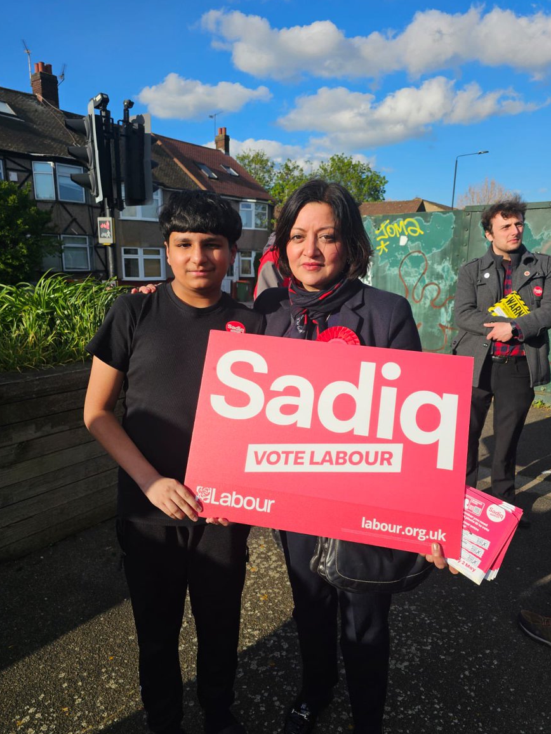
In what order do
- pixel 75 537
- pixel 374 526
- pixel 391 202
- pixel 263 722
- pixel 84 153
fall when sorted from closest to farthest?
pixel 374 526, pixel 263 722, pixel 75 537, pixel 84 153, pixel 391 202

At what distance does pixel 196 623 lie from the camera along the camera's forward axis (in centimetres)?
194

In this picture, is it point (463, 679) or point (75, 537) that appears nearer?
point (463, 679)

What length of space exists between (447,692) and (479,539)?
121 cm

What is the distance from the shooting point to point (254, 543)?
3.52m

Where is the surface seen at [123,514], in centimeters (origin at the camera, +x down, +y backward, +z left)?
(56, -182, 58)

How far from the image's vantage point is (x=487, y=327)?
11.4 feet

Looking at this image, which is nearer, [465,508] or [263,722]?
[465,508]

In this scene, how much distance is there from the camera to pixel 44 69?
29.4 meters

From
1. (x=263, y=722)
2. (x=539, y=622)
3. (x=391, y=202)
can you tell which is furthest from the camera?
(x=391, y=202)

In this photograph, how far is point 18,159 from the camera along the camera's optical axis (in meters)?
24.6

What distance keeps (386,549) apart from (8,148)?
94.0ft

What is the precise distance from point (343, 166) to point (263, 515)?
52086 millimetres

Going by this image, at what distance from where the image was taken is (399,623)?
2.72 metres

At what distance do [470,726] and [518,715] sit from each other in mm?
244

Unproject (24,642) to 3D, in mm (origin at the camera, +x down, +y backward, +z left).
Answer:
(1465, -2542, 1335)

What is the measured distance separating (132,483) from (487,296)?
9.73 feet

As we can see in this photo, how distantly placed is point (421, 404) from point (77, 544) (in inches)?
114

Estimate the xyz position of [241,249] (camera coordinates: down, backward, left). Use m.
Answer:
(-9.04, -36.29, 2.59)

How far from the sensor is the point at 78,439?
339cm

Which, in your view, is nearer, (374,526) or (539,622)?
(374,526)

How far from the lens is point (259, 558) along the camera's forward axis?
335 cm

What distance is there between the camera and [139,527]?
1788 millimetres
